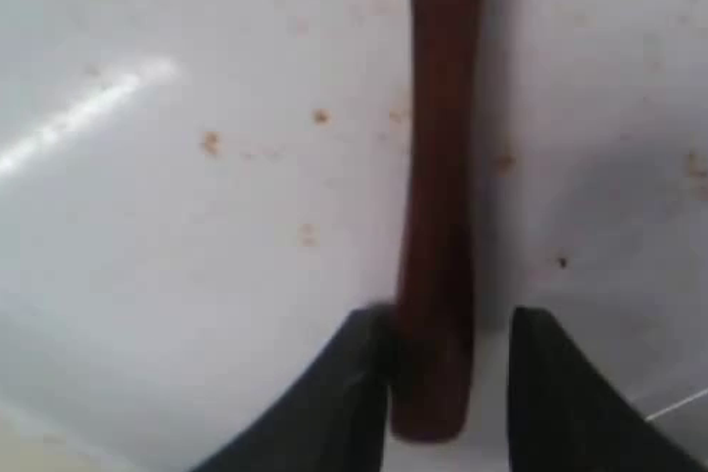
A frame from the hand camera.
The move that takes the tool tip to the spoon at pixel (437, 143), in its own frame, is 0 cm left, 4 cm up and 0 cm back.
